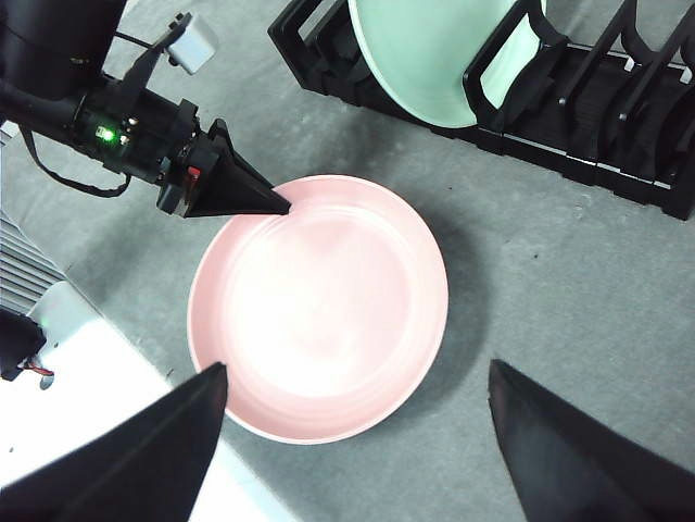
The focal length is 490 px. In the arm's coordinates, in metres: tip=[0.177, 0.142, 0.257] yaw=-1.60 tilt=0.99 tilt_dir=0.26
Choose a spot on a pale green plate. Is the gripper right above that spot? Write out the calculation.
Pale green plate: pixel (434, 56)
Going straight down, the gripper lands at: (505, 493)
Offset right in the image ≈ 0.006 m (measured parallel to the ground, though from here the point appears left of the landing spot)
Offset up in the image ≈ 0.312 m
Image right, in the arm's axes = (cos(yaw), sin(yaw)) = (cos(-1.60), sin(-1.60)) = (-0.029, -1.000)
Image up, in the arm's axes = (-sin(yaw), cos(yaw)) = (1.000, -0.029)
Move = offset right · image right + offset up · image up = 0.006 · (-0.029, -1.000) + 0.312 · (1.000, -0.029) = (0.312, -0.015) m
Target = tip + move = (0.177, 0.142) + (0.312, -0.015) = (0.489, 0.127) m
Distance to move = √(0.312² + (-0.015)²) = 0.312 m
Lined up (within 0.02 m)? 0.312 ≥ 0.02, so no
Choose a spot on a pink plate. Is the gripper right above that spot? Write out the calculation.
Pink plate: pixel (320, 310)
Going straight down, the gripper lands at: (505, 493)
Offset right in the image ≈ -0.123 m
Offset up in the image ≈ 0.138 m
Image right, in the arm's axes = (cos(yaw), sin(yaw)) = (cos(-1.60), sin(-1.60)) = (-0.029, -1.000)
Image up, in the arm's axes = (-sin(yaw), cos(yaw)) = (1.000, -0.029)
Move = offset right · image right + offset up · image up = -0.123 · (-0.029, -1.000) + 0.138 · (1.000, -0.029) = (0.142, 0.119) m
Target = tip + move = (0.177, 0.142) + (0.142, 0.119) = (0.319, 0.261) m
Distance to move = √(0.142² + 0.119²) = 0.185 m
Lined up (within 0.02 m)? 0.185 ≥ 0.02, so no
